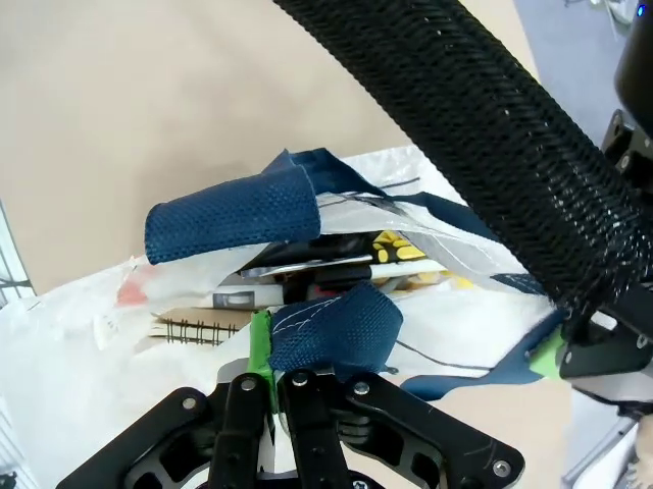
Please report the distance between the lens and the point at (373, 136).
Roughly 33.0 cm.

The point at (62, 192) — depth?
Maybe 29.0 cm.

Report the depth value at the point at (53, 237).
Maybe 29.6 cm.

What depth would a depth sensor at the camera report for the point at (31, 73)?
Depth: 25.9 cm.

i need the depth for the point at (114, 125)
Depth: 29.0 cm.

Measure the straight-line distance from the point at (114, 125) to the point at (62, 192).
Looks like 8.3 cm.

